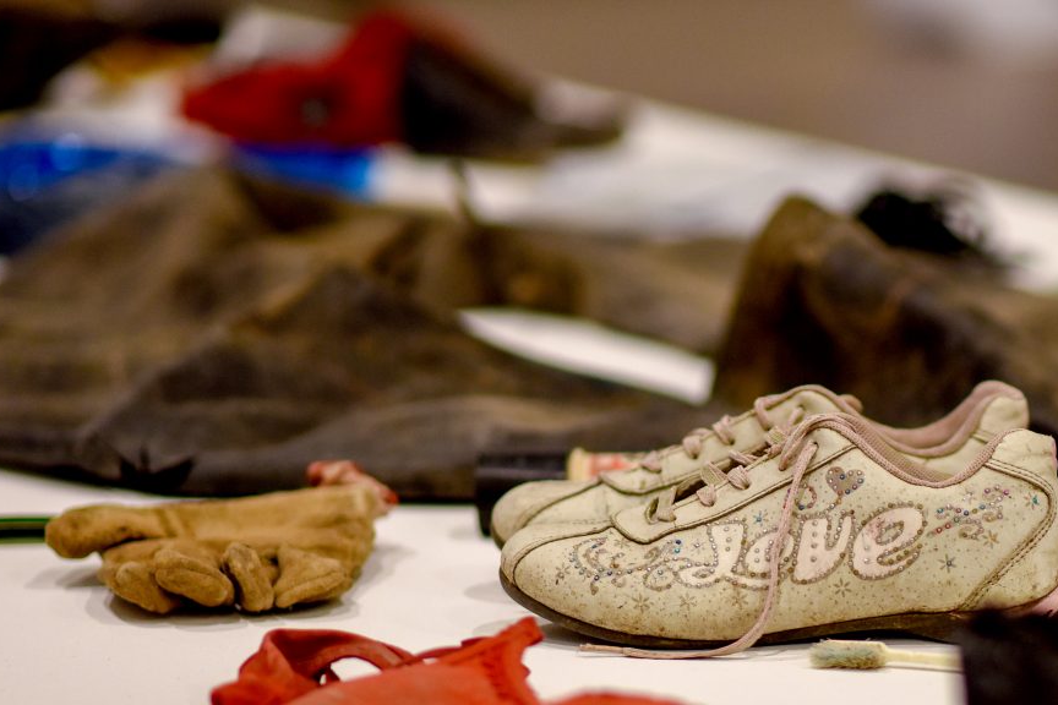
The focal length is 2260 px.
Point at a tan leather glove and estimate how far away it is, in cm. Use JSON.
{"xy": [228, 548], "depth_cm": 87.3}
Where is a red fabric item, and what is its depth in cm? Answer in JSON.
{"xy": [398, 673], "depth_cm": 76.2}
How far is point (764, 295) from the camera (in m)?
1.10
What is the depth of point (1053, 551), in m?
0.83
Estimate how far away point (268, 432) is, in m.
1.06
